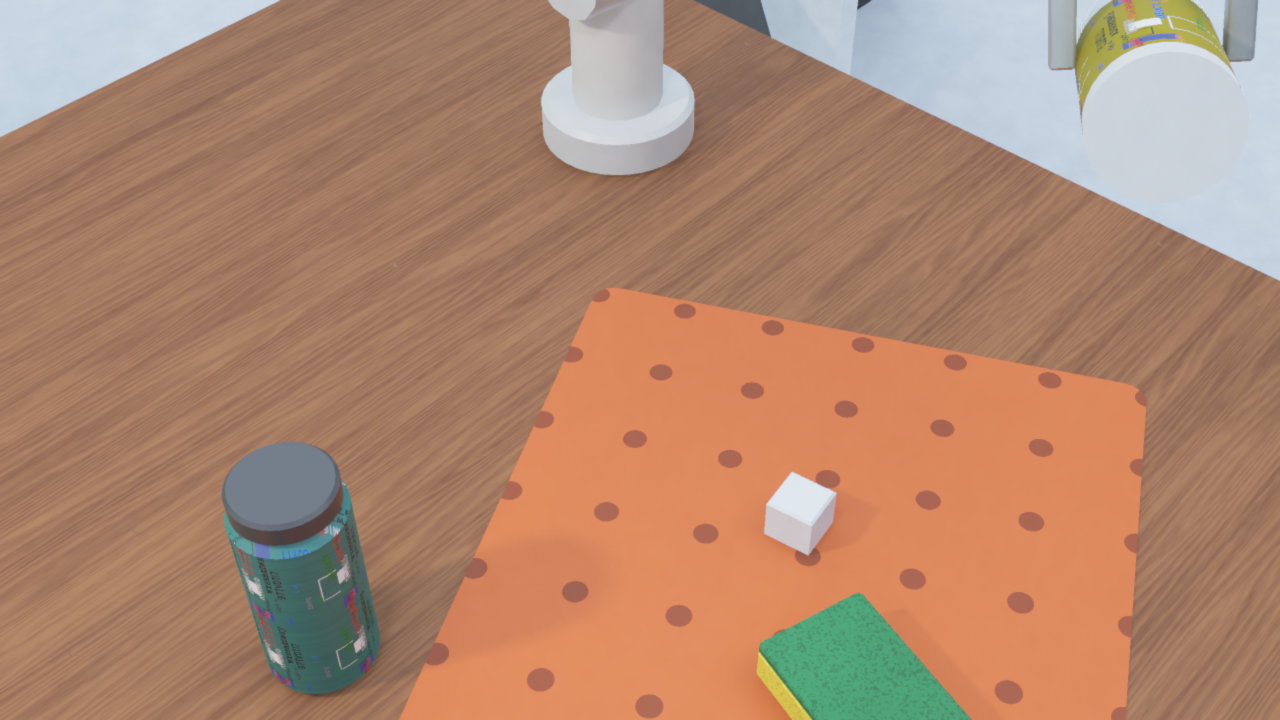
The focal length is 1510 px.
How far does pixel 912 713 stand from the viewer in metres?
0.749

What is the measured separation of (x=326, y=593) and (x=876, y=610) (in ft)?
0.932

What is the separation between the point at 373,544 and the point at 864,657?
0.939 feet

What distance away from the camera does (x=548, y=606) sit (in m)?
0.829

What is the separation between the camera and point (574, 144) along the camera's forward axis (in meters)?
1.092

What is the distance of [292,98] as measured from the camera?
1.178 metres

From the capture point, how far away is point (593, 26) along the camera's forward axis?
1.044 metres

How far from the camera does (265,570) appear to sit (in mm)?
713

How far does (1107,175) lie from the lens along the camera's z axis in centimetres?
64.6

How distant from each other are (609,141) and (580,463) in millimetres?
282

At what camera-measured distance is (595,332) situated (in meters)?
0.985

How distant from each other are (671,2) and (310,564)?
71.3 cm

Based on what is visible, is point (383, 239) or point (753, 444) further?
point (383, 239)

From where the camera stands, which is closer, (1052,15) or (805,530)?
(1052,15)

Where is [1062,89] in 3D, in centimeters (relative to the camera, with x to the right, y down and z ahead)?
(77.7, -49.7, 277.1)

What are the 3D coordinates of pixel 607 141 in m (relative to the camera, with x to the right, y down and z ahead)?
(-0.023, -0.157, 1.081)

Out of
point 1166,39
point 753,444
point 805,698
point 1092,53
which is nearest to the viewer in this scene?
point 1166,39

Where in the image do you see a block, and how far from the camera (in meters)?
(800, 513), 0.838 meters
